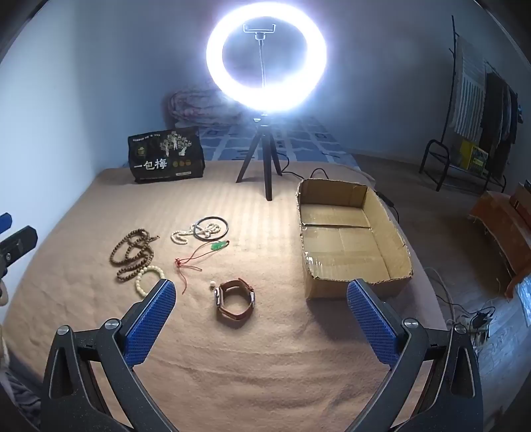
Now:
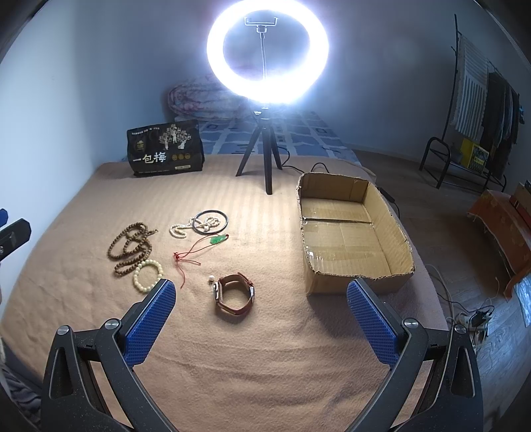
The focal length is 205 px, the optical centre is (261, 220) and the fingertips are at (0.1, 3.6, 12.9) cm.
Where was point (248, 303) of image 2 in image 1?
[248, 308]
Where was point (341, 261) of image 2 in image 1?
[340, 266]
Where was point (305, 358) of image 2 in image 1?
[305, 362]
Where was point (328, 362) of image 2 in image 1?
[327, 365]
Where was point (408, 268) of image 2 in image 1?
[407, 272]
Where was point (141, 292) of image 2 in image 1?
[143, 297]
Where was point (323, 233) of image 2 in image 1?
[323, 239]
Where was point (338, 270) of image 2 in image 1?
[337, 275]
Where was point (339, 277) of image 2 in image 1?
[338, 283]
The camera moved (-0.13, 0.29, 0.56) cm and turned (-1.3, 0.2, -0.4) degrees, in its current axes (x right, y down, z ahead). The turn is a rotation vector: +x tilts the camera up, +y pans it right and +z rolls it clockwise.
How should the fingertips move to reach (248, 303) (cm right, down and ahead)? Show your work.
Same point in image 1: (248, 308)
Lens distortion: small
With the camera's turn undone = (248, 308) rotated by (1.3, -0.2, 0.4) degrees = (247, 302)
Parallax in x = 247 - 248 = -1 px, too small to triangulate
Depth by eye ≈ 25.4 cm
Right of the camera ≈ -1.8 cm
Down from the camera ≈ 10.9 cm
From the fingertips = (right, down, depth) - fingertips = (-1.8, 10.9, 25.4) - (0.1, 3.6, 12.9) = (-1.9, 7.3, 12.5) cm
Would closing now pinch that exact spot? no
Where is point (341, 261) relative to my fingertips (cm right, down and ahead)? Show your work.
Same point in image 1: (340, 266)
Lens distortion: small
With the camera's turn undone = (340, 266) rotated by (1.3, -0.2, 0.4) degrees = (338, 262)
Parallax in x = 338 - 341 = -3 px, too small to triangulate
Depth by eye ≈ 31.6 cm
Right of the camera ≈ 13.2 cm
Down from the camera ≈ 6.8 cm
From the fingertips = (right, down, depth) - fingertips = (13.2, 6.8, 31.6) - (0.1, 3.6, 12.9) = (13.1, 3.2, 18.7) cm
Would closing now pinch that exact spot? no
